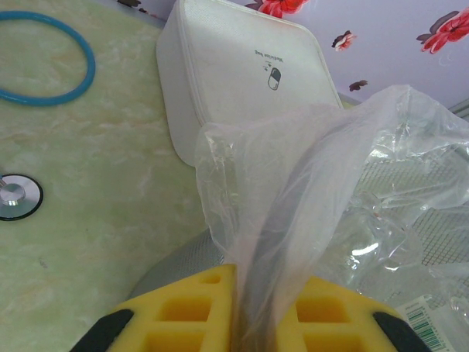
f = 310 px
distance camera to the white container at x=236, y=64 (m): 0.386
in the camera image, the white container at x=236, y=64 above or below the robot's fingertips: above
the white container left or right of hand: left
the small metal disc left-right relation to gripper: left
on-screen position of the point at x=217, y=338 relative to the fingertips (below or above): below
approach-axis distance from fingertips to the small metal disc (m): 0.159
